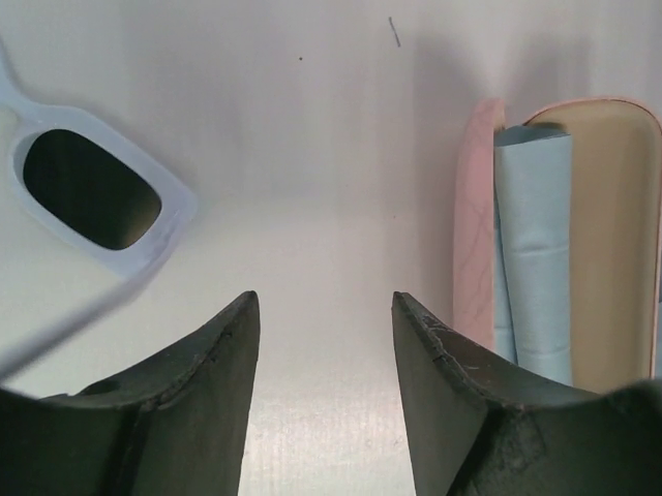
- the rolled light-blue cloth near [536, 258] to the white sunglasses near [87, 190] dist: 0.189 metres
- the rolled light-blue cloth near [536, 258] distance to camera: 0.199 metres
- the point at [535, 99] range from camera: 0.214 metres
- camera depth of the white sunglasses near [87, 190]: 0.170 metres
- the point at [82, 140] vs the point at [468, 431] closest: the point at [468, 431]
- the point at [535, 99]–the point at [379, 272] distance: 0.113 metres
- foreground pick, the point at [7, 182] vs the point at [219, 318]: the point at [219, 318]
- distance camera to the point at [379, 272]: 0.205 metres
